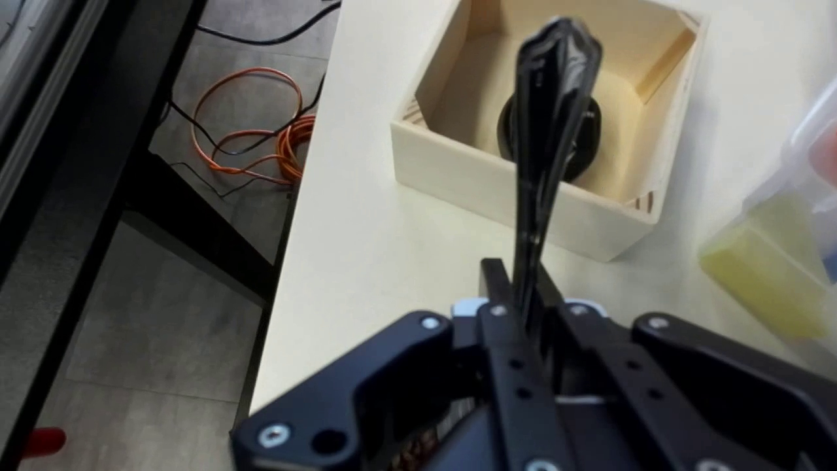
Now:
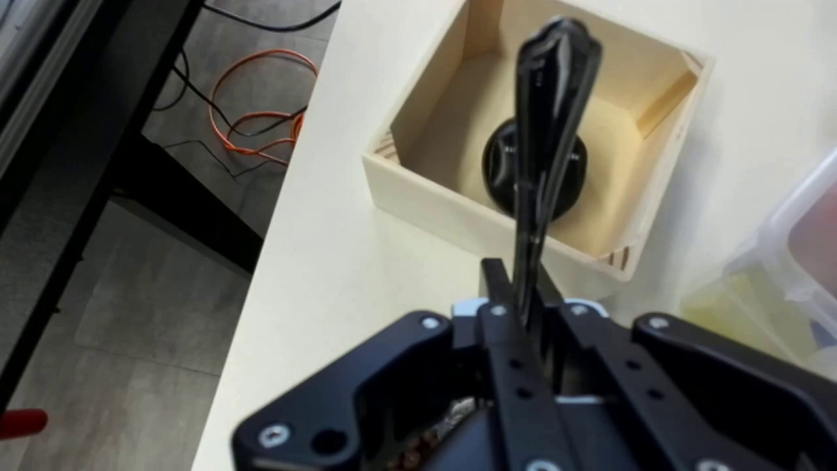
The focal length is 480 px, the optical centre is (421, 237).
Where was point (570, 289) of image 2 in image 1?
[597, 240]
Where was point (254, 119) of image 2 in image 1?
[238, 138]
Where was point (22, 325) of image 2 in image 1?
[52, 324]
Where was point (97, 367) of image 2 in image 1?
[92, 400]
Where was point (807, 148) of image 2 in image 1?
[796, 102]
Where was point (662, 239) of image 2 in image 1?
[673, 194]
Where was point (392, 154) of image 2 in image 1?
[419, 120]
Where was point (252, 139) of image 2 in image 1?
[238, 157]
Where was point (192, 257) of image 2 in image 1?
[184, 281]
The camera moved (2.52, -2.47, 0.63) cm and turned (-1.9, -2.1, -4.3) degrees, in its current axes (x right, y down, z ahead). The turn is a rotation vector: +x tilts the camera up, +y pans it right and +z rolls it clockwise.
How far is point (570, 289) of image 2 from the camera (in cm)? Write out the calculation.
Match in image 1: (597, 240)
Lens distortion: small
Without the rotation = (597, 240) rotated by (1.9, 2.1, 4.3) degrees = (617, 238)
Shift in y = 238 - 289 = -51 px
Pixels from centre = 238 - 237 = 1 px
Depth = (focal length * move down - pixels from centre * move ahead) / shift = (480 * (-2.47) - 1 * 0.63) / (-51) = (-1185.6 - 0.63) / (-51) = -1186.23 / (-51) = 23.3 cm
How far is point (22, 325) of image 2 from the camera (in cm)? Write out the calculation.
Match in image 1: (52, 324)
Lens distortion: small
Without the rotation = (52, 324) rotated by (1.9, 2.1, 4.3) degrees = (76, 279)
Shift in x = 76 - 22 = 54 px
Pixels from centre = 76 - 421 = -345 px
Depth = (focal length * move right - pixels from centre * move ahead) / shift = (480 * 2.52 - (-345) * 0.63) / 54 = (1209.6 - (-217.35)) / 54 = 1426.95 / 54 = 26.4 cm
